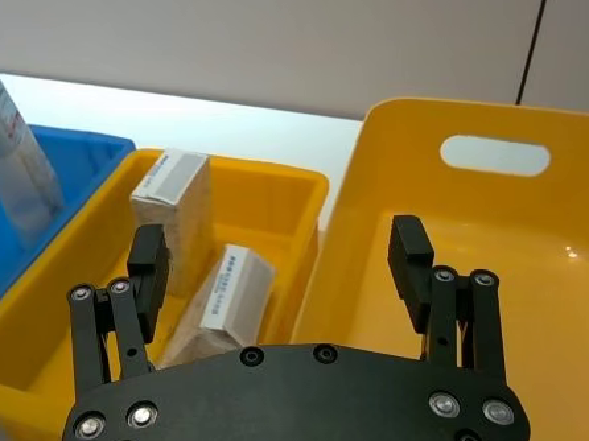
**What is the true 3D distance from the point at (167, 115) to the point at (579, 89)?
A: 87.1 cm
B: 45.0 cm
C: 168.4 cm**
B

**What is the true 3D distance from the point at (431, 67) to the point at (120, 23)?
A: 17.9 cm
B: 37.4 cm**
B

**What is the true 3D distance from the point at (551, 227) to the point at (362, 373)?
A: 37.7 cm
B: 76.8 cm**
A

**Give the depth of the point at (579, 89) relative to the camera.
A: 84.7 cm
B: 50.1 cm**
B

